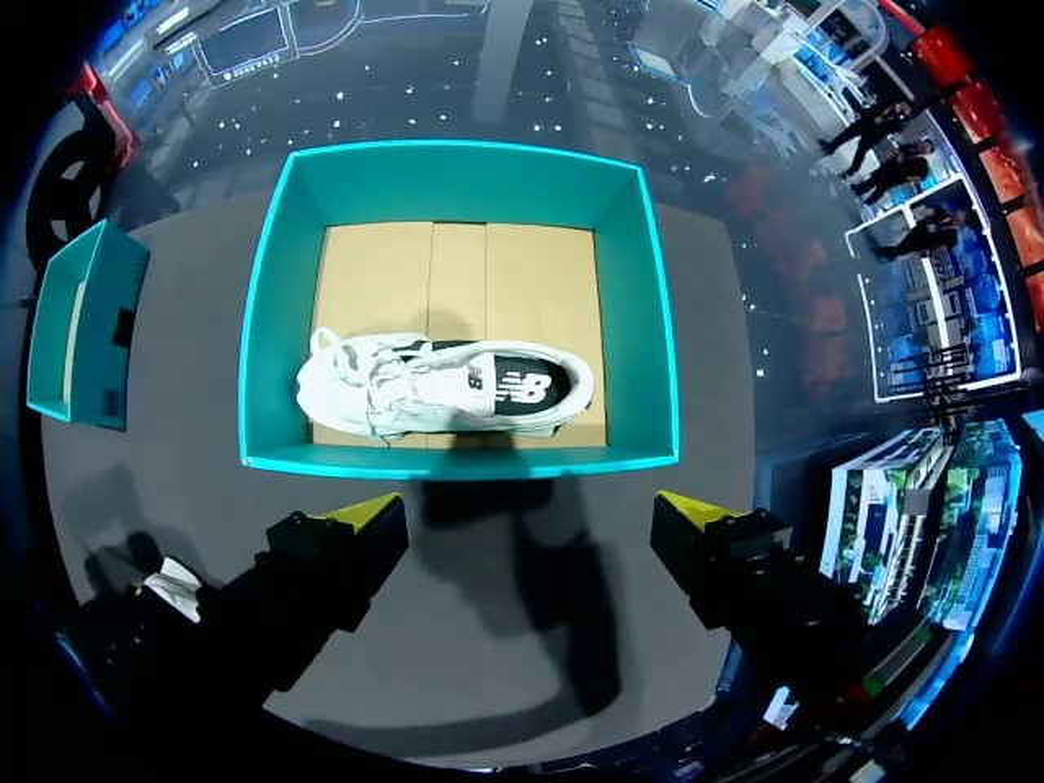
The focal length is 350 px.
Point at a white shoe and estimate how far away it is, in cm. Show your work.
Position in the image: (442, 389)
Edges: (442, 433), (447, 346)
Span in the image = sqrt((447 - 442)^2 + (433 - 346)^2) = 87 px
Physical span ≈ 7.4 cm
Depth = focal length * physical span / span in the image = 350 * 7.4 / 87 = 29.8 cm
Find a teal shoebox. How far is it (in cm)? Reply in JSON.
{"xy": [269, 327], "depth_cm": 24.6}
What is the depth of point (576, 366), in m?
0.277
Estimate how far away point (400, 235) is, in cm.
38.0
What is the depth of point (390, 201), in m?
0.337
